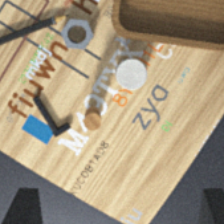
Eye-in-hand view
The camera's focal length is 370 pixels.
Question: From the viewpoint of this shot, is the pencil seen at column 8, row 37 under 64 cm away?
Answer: Yes

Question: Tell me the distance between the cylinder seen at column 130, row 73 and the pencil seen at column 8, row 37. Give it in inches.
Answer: 5.7 in

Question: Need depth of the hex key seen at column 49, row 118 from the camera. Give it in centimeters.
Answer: 41.6 cm

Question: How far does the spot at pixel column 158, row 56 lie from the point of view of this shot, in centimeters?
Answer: 41.8 cm

